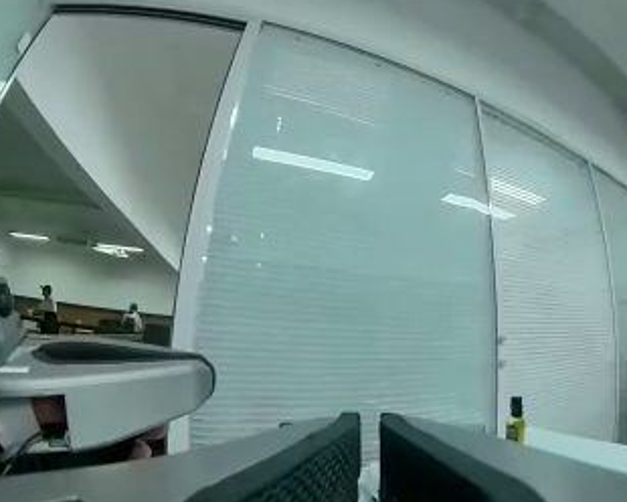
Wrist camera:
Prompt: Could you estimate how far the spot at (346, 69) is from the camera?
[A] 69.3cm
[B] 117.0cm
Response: [B] 117.0cm

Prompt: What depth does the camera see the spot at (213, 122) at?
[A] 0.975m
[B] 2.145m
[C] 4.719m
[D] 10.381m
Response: [A] 0.975m

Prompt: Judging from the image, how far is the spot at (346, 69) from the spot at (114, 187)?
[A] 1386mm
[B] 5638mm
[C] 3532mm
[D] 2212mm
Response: [D] 2212mm

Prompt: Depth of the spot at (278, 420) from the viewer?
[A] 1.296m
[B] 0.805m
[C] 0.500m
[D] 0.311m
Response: [B] 0.805m

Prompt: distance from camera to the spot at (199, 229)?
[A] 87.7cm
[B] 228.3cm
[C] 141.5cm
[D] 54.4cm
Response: [A] 87.7cm

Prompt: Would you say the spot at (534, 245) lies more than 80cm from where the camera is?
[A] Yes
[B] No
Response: [A] Yes

